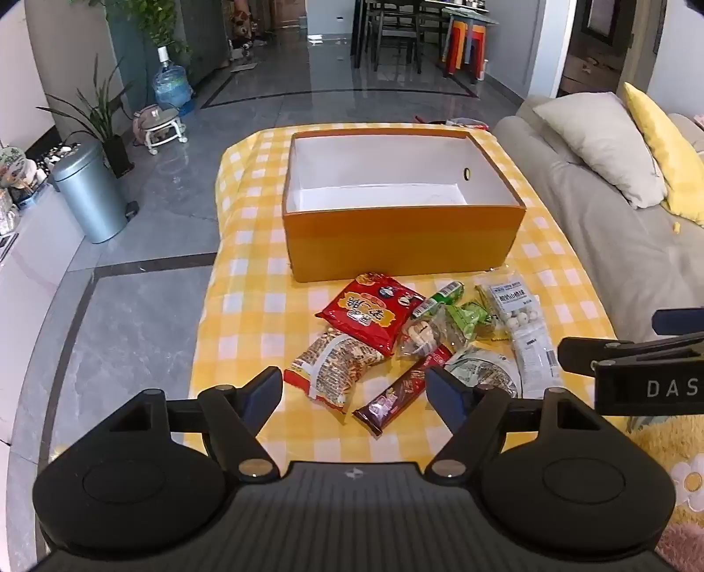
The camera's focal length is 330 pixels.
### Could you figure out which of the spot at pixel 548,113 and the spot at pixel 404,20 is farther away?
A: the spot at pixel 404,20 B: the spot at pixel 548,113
A

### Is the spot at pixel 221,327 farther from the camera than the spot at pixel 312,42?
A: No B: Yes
A

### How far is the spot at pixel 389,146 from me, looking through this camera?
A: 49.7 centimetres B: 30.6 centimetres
A

